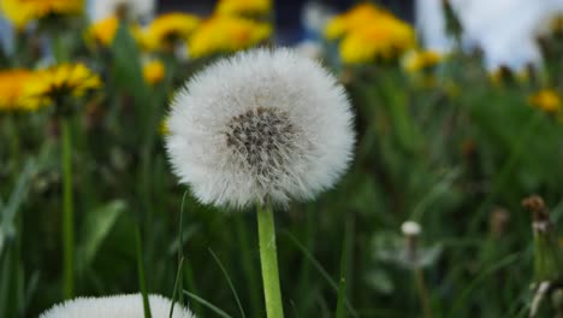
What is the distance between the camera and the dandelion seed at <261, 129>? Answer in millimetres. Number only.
265
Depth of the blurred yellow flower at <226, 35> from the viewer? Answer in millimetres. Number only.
564
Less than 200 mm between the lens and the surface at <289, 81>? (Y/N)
N
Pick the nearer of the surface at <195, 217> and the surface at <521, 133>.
surface at <195, 217>
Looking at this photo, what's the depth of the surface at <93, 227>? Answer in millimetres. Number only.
391
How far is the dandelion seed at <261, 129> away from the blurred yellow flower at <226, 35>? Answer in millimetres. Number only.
306
